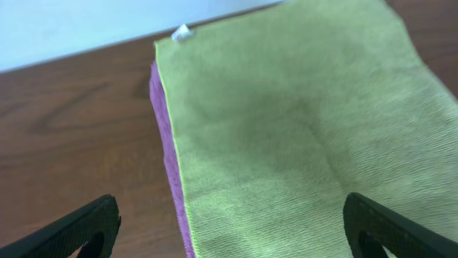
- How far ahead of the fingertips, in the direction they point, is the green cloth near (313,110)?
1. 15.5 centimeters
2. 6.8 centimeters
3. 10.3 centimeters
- 1. 15.5 centimeters
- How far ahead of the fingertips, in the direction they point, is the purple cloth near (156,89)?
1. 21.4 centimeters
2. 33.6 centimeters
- 1. 21.4 centimeters
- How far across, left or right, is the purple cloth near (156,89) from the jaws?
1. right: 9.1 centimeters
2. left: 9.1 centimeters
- 2. left: 9.1 centimeters
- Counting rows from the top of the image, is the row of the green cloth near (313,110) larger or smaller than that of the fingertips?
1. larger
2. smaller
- 2. smaller
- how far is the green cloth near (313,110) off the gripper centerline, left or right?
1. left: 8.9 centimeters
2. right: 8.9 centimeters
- 2. right: 8.9 centimeters
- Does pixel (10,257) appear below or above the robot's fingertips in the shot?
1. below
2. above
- 1. below
